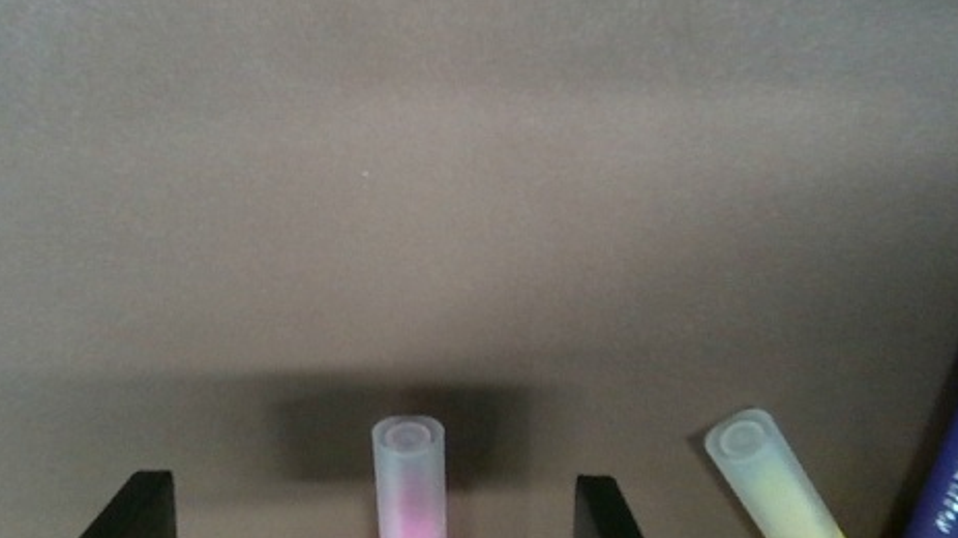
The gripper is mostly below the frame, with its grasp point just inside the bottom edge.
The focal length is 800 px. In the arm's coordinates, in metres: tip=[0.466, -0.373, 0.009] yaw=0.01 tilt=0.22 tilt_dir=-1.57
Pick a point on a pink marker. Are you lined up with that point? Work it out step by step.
Pink marker: at (406, 445)
Going straight down, the gripper lands at: (377, 493)
Gap right in the image ~ 0.007 m
Gap up in the image ~ 0.012 m
Image right, in the arm's axes = (cos(yaw), sin(yaw)) = (cos(0.01), sin(0.01)) = (1.000, 0.010)
Image up, in the arm's axes = (-sin(yaw), cos(yaw)) = (-0.010, 1.000)
Move = gap right * image right + gap up * image up = 0.007 * (1.000, 0.010) + 0.012 * (-0.010, 1.000) = (0.007, 0.012) m
Target = tip + move = (0.466, -0.373) + (0.007, 0.012) = (0.473, -0.361) m
Distance to move = sqrt(0.007**2 + 0.012**2) = 0.014 m
Lined up (within 0.02 m)? 0.014 < 0.02, so yes
